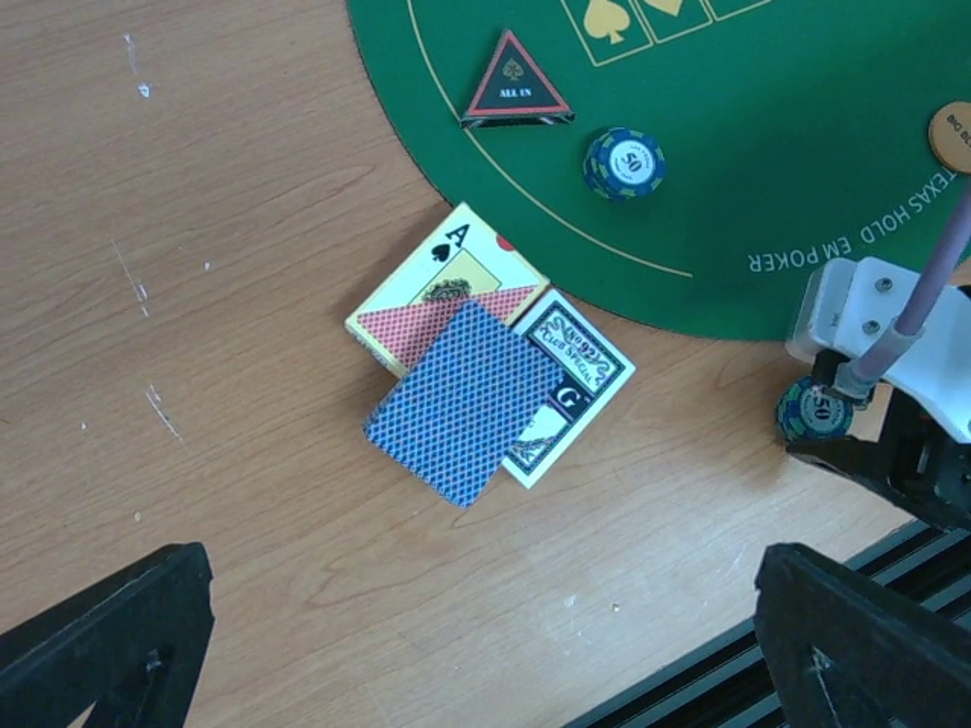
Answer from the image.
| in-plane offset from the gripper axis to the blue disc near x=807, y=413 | 0.182 meters right / 0.091 meters down |
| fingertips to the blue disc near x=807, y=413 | 0.299 meters |
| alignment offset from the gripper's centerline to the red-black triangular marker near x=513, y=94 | 0.017 meters right / 0.071 meters up |
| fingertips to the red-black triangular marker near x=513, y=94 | 0.314 meters |
